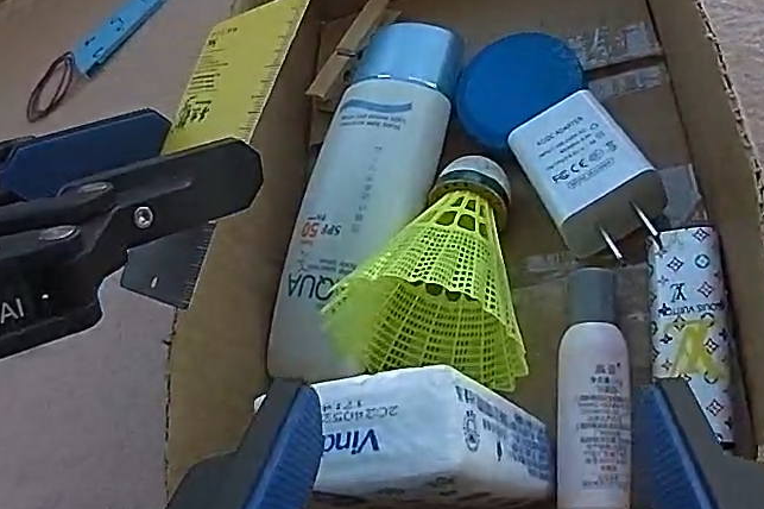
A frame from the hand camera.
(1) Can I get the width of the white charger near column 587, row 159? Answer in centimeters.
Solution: 3.5 cm
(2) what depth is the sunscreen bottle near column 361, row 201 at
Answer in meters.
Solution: 0.251 m
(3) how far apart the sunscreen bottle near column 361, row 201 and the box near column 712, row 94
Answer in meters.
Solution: 0.122 m
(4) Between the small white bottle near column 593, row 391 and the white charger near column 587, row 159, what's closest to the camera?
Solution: the small white bottle
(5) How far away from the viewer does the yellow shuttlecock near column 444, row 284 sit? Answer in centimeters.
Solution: 19.5 cm
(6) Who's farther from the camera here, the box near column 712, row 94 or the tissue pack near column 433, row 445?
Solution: the box
